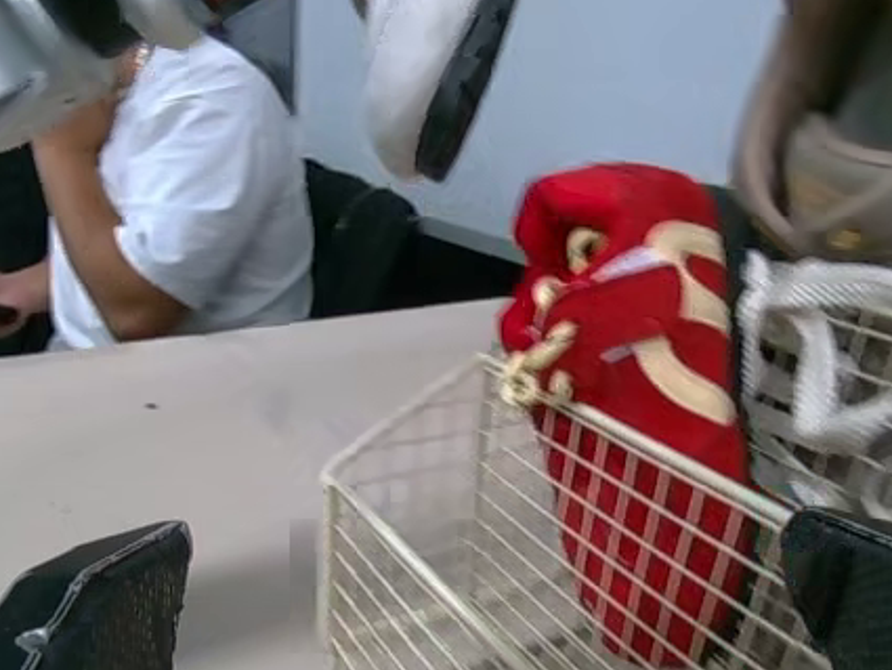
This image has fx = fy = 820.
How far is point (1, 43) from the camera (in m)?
0.232
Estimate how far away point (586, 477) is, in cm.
25.7
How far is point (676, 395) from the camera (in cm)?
23.9
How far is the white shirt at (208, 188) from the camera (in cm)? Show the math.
Real span ≈ 20.5 cm
Endpoints: (117, 210), (303, 166)
Apparent span = √((303 − 117)² + (210 − 166)²) = 191 px
Distance from the camera = focal length × real span ÷ apparent span = 820 × 20.5 ÷ 191 = 88.0 cm
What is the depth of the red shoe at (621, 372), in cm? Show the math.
Real span ≈ 15.5 cm
Endpoints: (600, 166), (651, 665)
Apparent span = √((651 − 600)² + (665 − 166)²) = 502 px
Distance from the camera = focal length × real span ÷ apparent span = 820 × 15.5 ÷ 502 = 25.3 cm
